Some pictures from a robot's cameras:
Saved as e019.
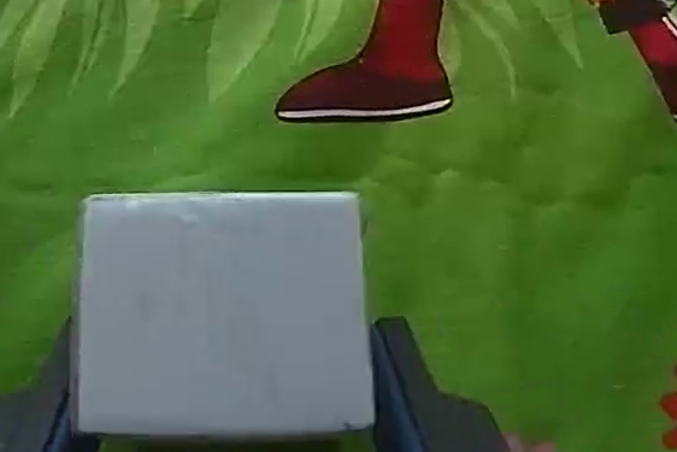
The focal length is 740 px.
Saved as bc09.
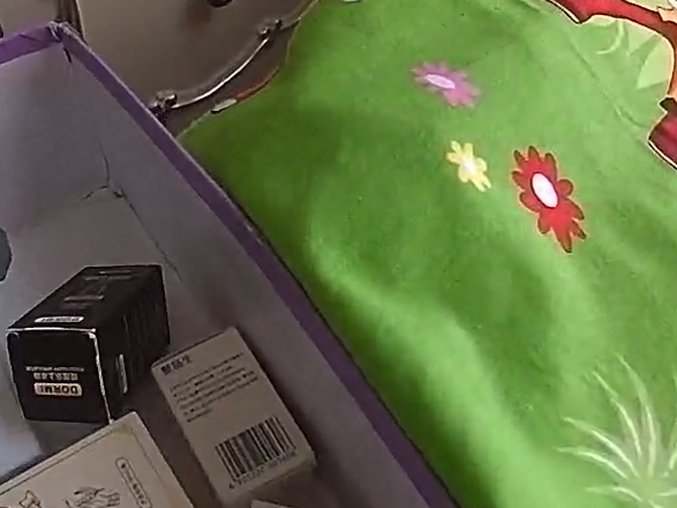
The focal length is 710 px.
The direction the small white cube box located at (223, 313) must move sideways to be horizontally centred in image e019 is right.
